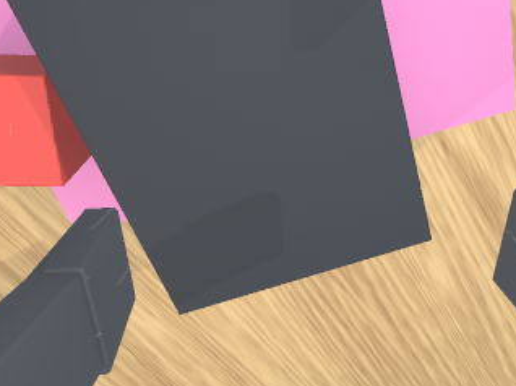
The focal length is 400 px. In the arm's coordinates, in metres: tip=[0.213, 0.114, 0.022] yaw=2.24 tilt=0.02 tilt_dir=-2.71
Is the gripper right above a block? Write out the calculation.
Block: at (0, 124)
Where the gripper would land: (291, 163)
Error right in the image ~ -0.103 m
Error up in the image ~ 0.015 m
Image right, in the arm's axes = (cos(yaw), sin(yaw)) = (cos(2.24), sin(2.24)) = (-0.620, 0.784)
Image up, in the arm's axes = (-sin(yaw), cos(yaw)) = (-0.784, -0.620)
Move = error right * image right + error up * image up = -0.103 * (-0.620, 0.784) + 0.015 * (-0.784, -0.620) = (0.052, -0.090) m
Goal = tip + move = (0.213, 0.114) + (0.052, -0.090) = (0.265, 0.024) m
Distance to move = sqrt(0.052**2 + (-0.090)**2) = 0.104 m
Lined up (within 0.02 m)? 0.104 >= 0.02, so no
